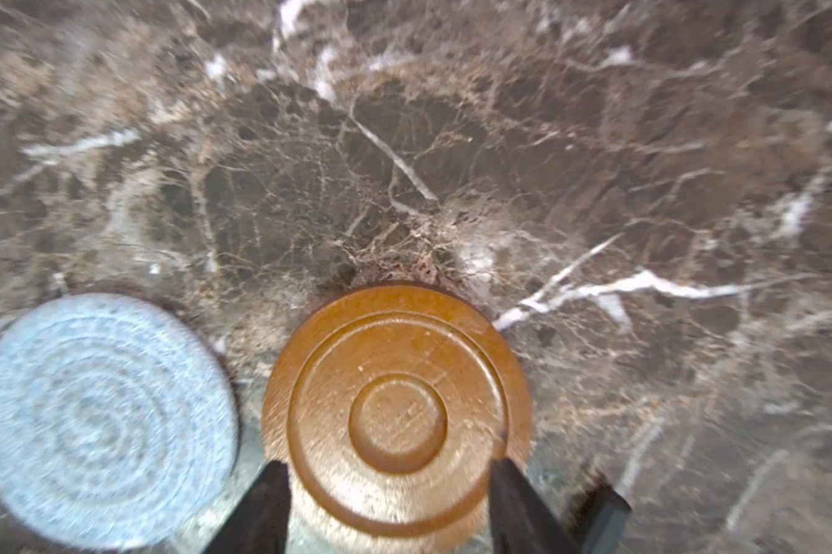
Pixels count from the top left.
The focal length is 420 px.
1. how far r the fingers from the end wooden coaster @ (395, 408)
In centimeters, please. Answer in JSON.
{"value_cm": 7.7}
